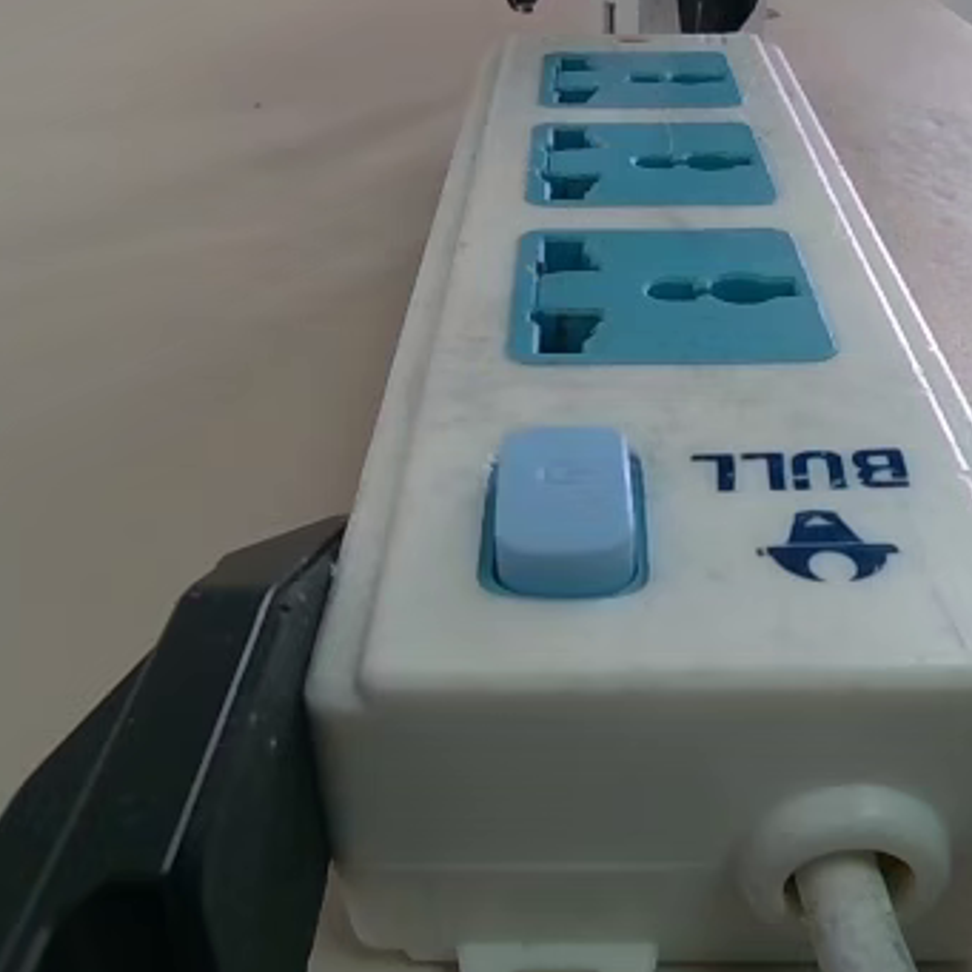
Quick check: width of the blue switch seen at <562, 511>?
1.1 centimetres

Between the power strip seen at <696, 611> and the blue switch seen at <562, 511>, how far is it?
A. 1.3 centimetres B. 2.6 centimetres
A

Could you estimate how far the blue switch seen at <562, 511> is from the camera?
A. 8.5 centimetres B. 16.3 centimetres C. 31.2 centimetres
A

